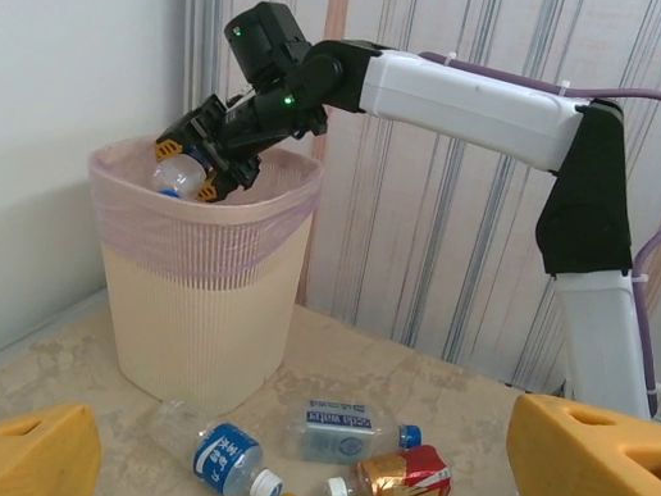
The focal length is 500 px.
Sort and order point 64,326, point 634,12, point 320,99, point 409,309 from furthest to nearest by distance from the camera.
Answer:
point 409,309 → point 64,326 → point 634,12 → point 320,99

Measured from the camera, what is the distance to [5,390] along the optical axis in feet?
2.02

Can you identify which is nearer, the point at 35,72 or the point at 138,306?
the point at 138,306

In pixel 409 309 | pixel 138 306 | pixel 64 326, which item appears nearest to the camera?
pixel 138 306

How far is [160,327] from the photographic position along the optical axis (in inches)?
22.25

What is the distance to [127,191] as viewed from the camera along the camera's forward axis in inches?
19.43

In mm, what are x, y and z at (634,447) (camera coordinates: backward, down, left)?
(-72, 28, -42)

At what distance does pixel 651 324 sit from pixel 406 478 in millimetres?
447

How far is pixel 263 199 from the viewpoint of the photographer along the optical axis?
71.2 centimetres

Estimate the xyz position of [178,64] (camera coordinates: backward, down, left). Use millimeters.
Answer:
(-932, -352, 292)

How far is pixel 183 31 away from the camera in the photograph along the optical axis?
914mm

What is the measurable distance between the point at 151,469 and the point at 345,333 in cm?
38.1

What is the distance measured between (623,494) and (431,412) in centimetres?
68.0

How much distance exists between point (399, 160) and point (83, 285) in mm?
601

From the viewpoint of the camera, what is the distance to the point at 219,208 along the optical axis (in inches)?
18.80

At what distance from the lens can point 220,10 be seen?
0.84 metres

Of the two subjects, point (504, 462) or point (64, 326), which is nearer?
point (504, 462)

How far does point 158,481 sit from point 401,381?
370mm

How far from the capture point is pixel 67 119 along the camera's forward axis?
748 mm

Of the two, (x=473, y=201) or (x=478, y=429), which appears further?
(x=473, y=201)

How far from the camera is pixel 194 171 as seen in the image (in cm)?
54.9

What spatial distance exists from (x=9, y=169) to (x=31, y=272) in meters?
0.18

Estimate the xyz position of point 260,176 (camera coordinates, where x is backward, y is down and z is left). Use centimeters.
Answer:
(-70.3, -10.2, 10.0)
